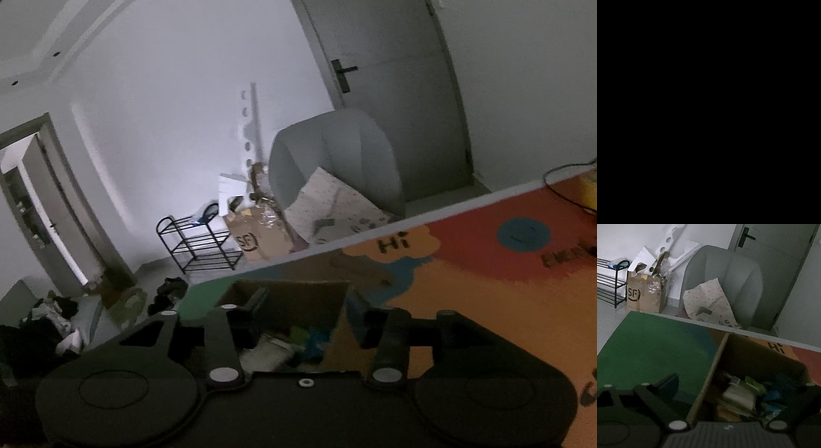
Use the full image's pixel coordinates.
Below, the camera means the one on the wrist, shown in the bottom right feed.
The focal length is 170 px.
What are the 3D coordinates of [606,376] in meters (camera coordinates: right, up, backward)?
(-0.181, -0.070, -0.258)

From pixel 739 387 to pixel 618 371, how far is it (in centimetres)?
21.3

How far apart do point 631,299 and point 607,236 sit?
2.877 ft

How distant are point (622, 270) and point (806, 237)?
6.737 feet

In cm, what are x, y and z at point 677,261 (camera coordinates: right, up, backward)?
(-32.4, 73.8, -157.3)

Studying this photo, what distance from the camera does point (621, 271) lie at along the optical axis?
157.8cm

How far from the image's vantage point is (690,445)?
0.160 feet

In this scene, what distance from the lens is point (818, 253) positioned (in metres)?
1.366

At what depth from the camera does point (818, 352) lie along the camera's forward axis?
534mm

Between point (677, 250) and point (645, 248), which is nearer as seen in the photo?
point (645, 248)

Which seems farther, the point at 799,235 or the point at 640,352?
the point at 799,235

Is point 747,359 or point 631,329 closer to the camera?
point 747,359

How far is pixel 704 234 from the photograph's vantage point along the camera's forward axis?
1537mm

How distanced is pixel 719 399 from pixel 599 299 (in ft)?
6.804

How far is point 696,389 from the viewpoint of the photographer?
0.960 feet

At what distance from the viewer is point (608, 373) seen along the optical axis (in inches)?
10.34

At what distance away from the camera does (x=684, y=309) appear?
0.948m
